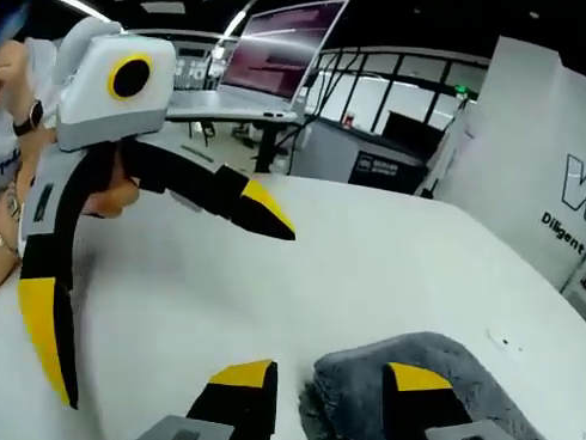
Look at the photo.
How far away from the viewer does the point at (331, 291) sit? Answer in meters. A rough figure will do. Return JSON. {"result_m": 0.25}
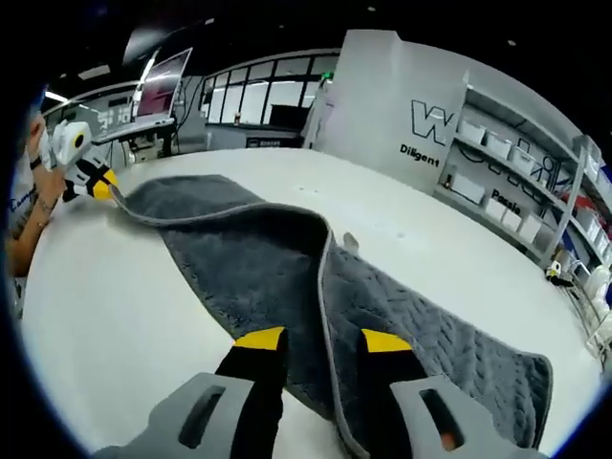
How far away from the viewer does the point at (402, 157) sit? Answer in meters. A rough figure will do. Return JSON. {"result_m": 2.21}
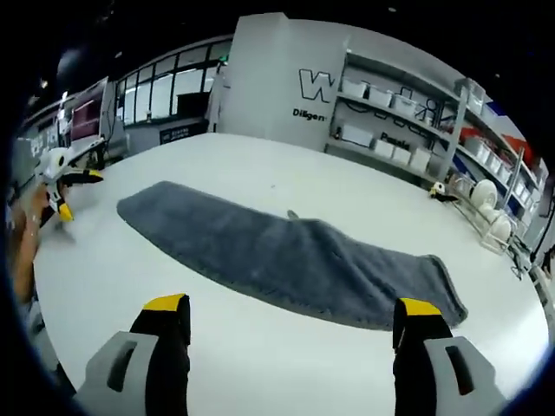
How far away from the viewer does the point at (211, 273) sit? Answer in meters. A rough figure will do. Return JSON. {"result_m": 0.22}
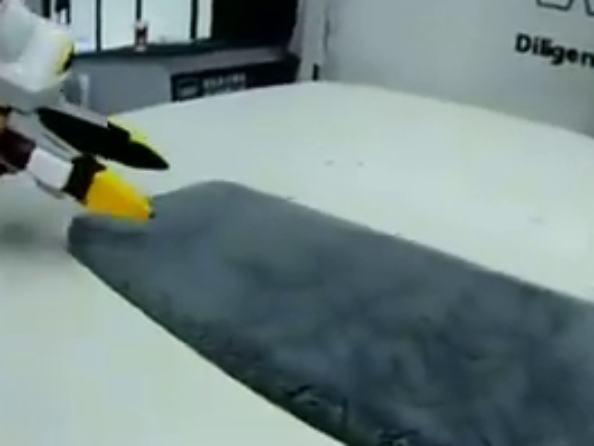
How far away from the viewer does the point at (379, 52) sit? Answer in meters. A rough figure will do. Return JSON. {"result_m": 2.64}
